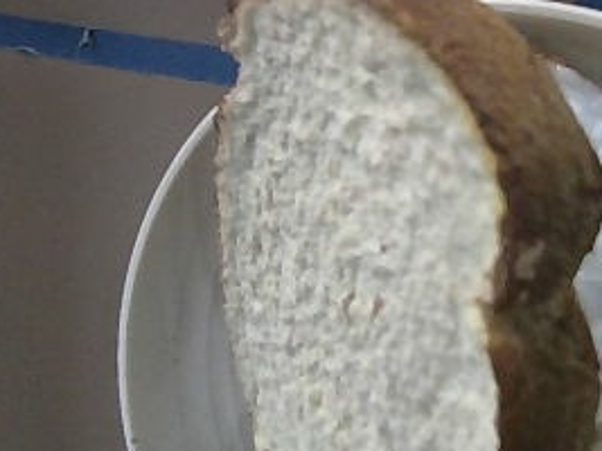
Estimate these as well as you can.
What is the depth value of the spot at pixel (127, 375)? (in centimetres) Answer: approx. 27.5 cm
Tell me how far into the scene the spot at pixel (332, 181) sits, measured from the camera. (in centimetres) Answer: approx. 17.7 cm
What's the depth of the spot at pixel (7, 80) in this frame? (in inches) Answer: approx. 12.3 in
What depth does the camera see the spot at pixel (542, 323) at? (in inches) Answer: approx. 5.9 in
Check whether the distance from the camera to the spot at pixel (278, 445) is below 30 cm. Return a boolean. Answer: true
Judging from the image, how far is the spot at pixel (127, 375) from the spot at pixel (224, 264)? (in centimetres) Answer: approx. 7.7 cm
